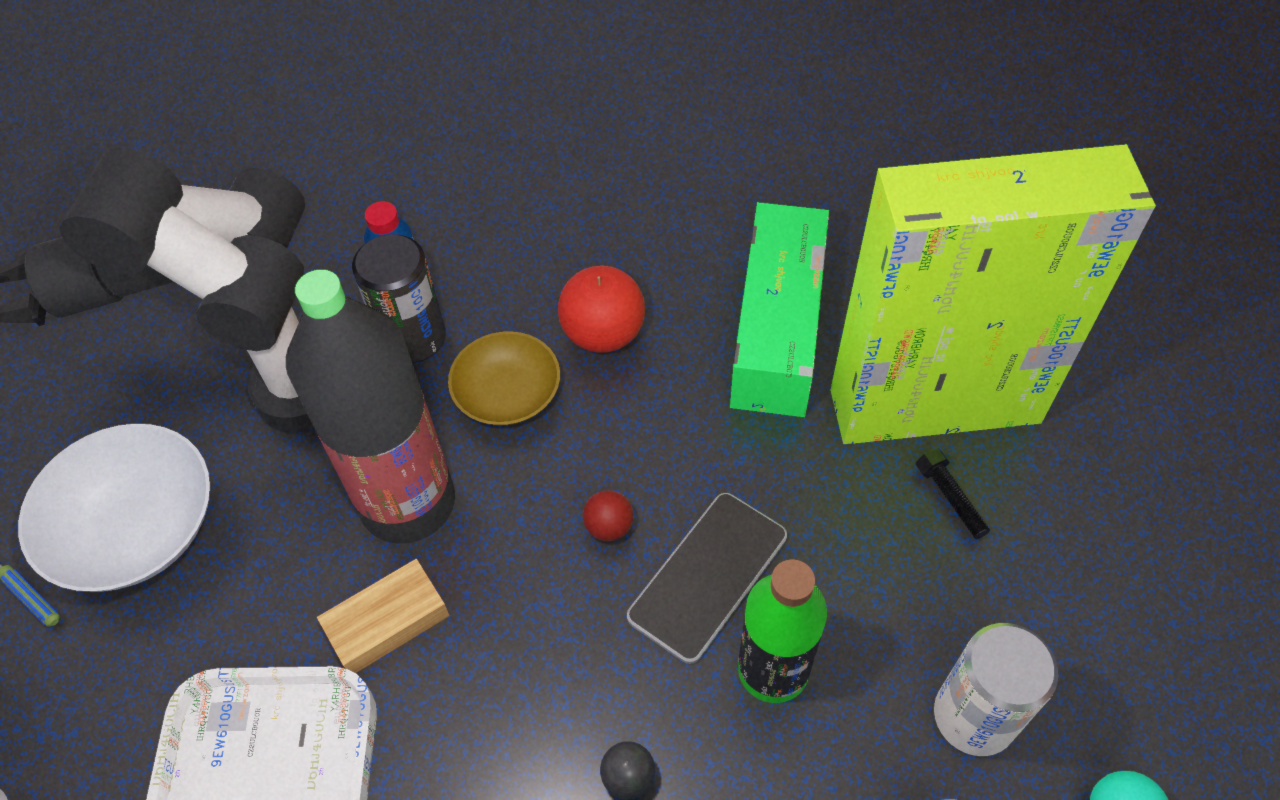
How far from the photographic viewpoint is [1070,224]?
32.31 inches

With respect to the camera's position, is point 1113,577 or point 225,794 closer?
point 225,794

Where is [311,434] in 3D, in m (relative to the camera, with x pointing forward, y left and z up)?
(1.077, 0.310, -0.033)

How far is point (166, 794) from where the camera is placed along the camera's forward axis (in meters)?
0.895

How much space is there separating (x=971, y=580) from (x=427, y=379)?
1.761 feet

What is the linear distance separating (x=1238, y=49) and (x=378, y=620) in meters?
1.156

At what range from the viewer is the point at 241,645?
38.03 inches

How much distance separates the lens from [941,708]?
893 mm

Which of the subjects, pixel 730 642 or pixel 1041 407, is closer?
pixel 730 642

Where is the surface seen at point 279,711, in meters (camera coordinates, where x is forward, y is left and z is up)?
(0.932, 0.294, -0.254)

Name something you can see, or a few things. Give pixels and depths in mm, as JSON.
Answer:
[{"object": "can", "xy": [995, 689], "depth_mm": 807}, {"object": "bolt", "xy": [951, 491], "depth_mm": 1009}]

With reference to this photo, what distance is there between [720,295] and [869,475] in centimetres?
24.5

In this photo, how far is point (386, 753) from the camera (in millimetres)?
914

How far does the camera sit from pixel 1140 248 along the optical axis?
1175 millimetres

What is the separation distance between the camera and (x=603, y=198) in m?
1.229

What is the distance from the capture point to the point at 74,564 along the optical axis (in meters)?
0.993

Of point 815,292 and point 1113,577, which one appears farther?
point 815,292

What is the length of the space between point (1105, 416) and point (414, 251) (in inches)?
25.93
